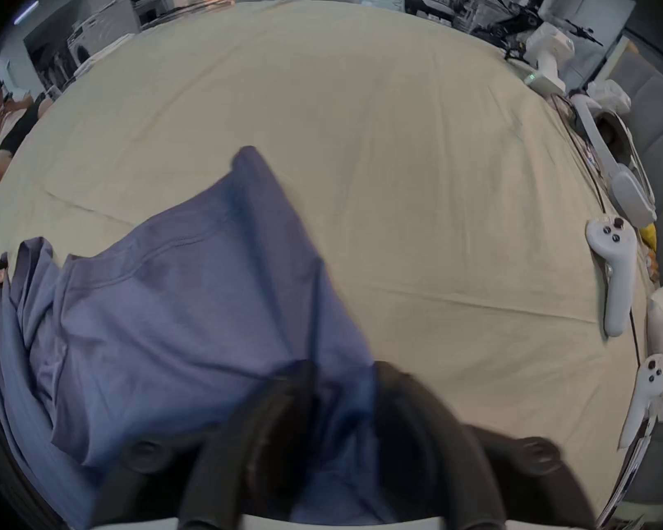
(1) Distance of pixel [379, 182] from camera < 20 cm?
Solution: Yes
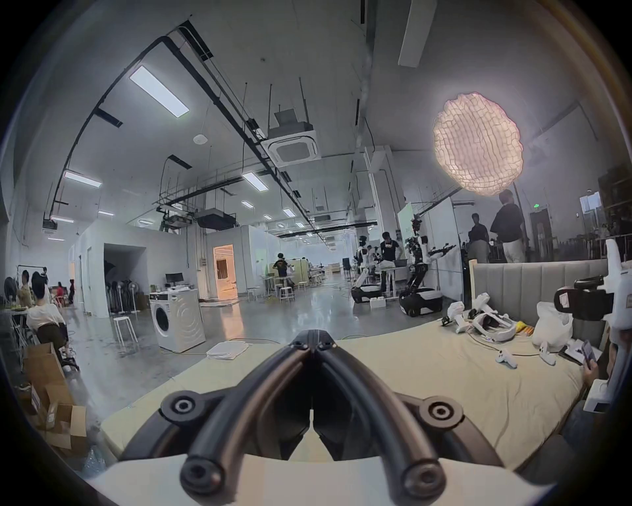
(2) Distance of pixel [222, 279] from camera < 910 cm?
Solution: Yes
